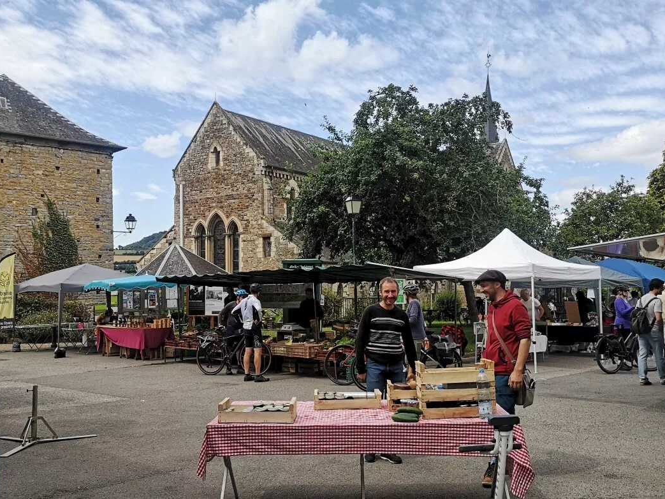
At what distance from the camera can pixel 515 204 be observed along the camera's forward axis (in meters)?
26.2

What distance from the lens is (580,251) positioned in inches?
411

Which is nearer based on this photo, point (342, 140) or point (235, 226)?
point (342, 140)

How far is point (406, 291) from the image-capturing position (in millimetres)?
10998

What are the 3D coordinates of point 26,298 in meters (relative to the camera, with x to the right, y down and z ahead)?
(-11.58, 1.87, 25.58)

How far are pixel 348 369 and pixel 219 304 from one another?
7.06m

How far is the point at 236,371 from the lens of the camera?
554 inches

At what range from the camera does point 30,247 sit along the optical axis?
27345mm

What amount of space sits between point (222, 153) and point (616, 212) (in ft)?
68.1

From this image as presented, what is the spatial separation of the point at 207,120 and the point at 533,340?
88.1 feet

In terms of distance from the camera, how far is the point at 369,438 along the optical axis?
15.0 ft

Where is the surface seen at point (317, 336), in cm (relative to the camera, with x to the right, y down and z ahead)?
(-30, 178, 1396)

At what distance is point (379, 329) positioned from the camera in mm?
6382

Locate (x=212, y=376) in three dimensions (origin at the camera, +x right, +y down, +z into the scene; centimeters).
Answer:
(-238, 251, 1349)

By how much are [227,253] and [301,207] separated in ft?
37.9

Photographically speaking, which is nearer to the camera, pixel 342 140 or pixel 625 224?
pixel 342 140

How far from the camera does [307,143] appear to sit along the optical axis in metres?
35.4

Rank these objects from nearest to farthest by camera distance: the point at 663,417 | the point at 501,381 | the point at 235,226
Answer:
the point at 501,381
the point at 663,417
the point at 235,226

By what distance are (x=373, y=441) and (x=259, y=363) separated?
809cm

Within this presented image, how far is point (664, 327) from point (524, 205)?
16037 mm

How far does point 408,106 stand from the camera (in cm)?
2330

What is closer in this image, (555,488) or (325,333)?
(555,488)

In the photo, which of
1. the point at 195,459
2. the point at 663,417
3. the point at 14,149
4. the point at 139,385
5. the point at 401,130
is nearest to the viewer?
the point at 195,459
